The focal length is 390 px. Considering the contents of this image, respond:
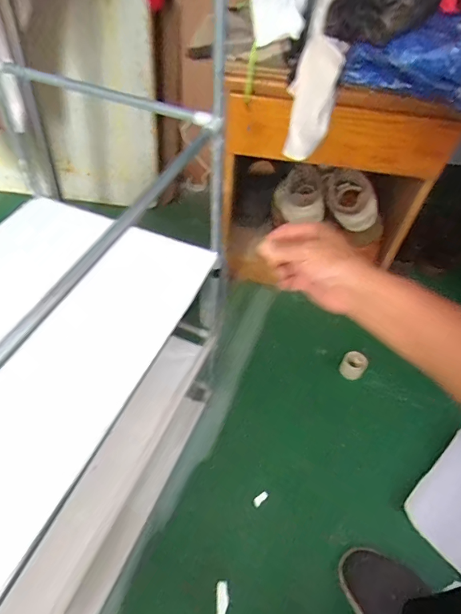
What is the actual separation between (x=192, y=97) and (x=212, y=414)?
0.832 metres

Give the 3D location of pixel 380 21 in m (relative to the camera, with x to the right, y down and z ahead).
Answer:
(0.180, -0.342, 0.461)

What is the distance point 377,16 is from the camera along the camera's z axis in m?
0.458

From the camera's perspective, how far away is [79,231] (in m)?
0.527

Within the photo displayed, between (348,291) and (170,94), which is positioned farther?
(170,94)

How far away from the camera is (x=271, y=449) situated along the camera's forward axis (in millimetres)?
758

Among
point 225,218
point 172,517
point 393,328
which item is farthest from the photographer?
point 225,218

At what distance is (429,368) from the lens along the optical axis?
15.61 inches

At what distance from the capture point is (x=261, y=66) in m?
0.590

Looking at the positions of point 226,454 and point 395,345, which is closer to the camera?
point 395,345

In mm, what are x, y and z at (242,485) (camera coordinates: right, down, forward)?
(23, 336, 725)

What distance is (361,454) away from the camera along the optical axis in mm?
775

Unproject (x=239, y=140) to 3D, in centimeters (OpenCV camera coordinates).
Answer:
(1.8, -32.2, 74.4)

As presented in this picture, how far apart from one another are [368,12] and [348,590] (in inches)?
31.31

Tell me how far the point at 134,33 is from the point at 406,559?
120.3 centimetres

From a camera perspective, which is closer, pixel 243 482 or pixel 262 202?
pixel 243 482

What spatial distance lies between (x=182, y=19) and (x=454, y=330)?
3.004 feet

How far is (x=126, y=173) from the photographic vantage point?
1.076 m

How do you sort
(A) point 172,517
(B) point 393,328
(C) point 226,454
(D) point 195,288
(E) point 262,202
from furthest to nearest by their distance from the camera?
(E) point 262,202 > (C) point 226,454 > (A) point 172,517 > (D) point 195,288 > (B) point 393,328

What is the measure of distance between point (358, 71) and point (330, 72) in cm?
5.7

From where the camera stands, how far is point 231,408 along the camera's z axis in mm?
762

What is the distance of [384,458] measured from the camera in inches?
30.03

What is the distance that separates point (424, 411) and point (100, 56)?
43.69 inches
